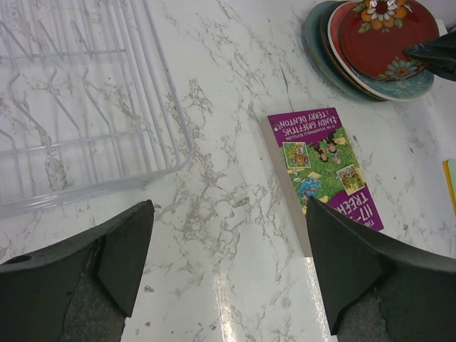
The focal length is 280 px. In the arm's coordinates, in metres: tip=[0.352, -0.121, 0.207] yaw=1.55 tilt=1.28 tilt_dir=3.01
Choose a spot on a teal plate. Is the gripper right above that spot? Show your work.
Teal plate: at (311, 28)
Spot straight below the gripper: (176, 247)
Gap right in the picture ≈ 0.199 m
Gap up in the picture ≈ 0.368 m
Picture right, in the arm's axes = (cos(yaw), sin(yaw)) = (cos(1.55), sin(1.55)) = (0.021, 1.000)
Picture up, in the arm's axes = (-sin(yaw), cos(yaw)) = (-1.000, 0.021)
Move = gap right × picture right + gap up × picture up = 0.199 × (0.021, 1.000) + 0.368 × (-1.000, 0.021) = (-0.364, 0.207) m
New position = tip + move = (0.352, -0.121) + (-0.364, 0.207) = (-0.012, 0.086) m
Distance to move = √((-0.364)² + 0.207²) = 0.419 m
Lined up (within 0.02 m)? 0.419 ≥ 0.02, so no
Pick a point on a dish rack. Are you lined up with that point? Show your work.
Dish rack: at (94, 125)
Spot straight below the gripper: (176, 247)
Gap right in the picture ≈ -0.108 m
Gap up in the picture ≈ 0.137 m
Picture right, in the arm's axes = (cos(yaw), sin(yaw)) = (cos(1.55), sin(1.55)) = (0.021, 1.000)
Picture up, in the arm's axes = (-sin(yaw), cos(yaw)) = (-1.000, 0.021)
Move = gap right × picture right + gap up × picture up = -0.108 × (0.021, 1.000) + 0.137 × (-1.000, 0.021) = (-0.139, -0.105) m
New position = tip + move = (0.352, -0.121) + (-0.139, -0.105) = (0.213, -0.226) m
Distance to move = √((-0.139)² + (-0.105)²) = 0.174 m
Lined up (within 0.02 m)? 0.174 ≥ 0.02, so no
